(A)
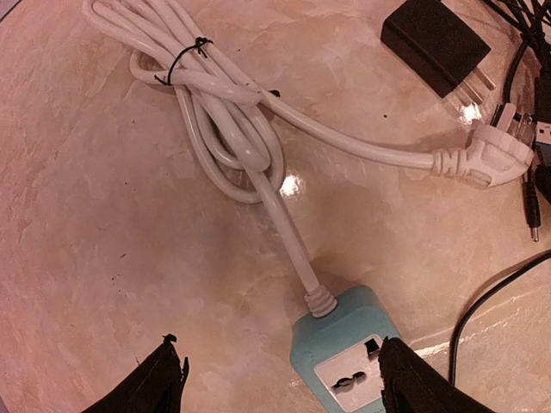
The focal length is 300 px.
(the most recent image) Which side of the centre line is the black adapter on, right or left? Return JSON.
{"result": "right"}
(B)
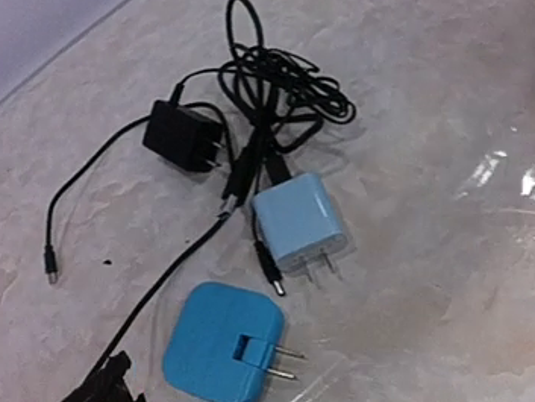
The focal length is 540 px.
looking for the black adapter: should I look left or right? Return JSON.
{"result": "left"}
